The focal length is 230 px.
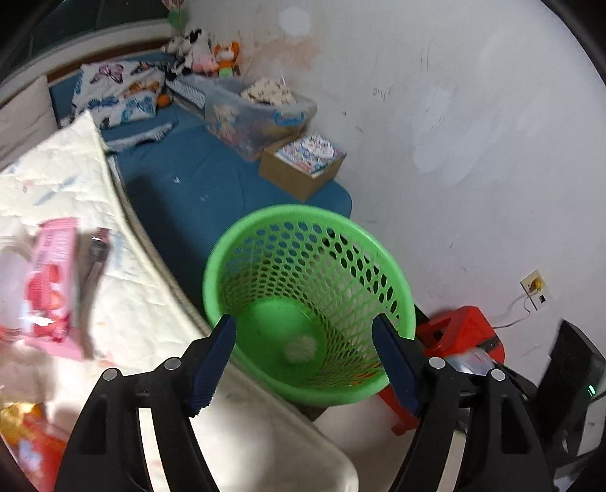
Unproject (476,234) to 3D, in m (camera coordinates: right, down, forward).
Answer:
(0.610, -0.081, 0.648)

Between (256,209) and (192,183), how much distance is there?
0.24m

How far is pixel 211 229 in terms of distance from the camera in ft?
1.97

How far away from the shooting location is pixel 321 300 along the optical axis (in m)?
0.46

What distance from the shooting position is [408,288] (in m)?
0.31

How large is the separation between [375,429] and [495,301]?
69.5 centimetres

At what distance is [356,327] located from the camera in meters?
0.39

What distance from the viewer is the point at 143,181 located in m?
0.62

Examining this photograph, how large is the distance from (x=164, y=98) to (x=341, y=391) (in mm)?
1551

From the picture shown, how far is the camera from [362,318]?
0.38m

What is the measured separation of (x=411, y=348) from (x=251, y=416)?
12.9cm

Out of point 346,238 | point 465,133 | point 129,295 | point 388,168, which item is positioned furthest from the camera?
point 388,168

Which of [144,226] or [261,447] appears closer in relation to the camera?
[261,447]

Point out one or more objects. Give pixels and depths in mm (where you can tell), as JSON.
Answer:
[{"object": "cream quilt", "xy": [125, 303], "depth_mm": 154}, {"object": "cardboard box", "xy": [299, 167], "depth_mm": 760}, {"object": "orange packet", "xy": [27, 439]}, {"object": "pink wrapper", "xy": [51, 288]}, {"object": "green basket", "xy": [265, 220], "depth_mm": 306}, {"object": "blue mattress", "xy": [197, 182], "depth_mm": 680}]

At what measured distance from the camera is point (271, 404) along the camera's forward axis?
15.1cm

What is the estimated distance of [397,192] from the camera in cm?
78.7

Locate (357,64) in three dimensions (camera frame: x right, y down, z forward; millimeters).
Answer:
(198, -689, 603)

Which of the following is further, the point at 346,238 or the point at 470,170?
the point at 470,170
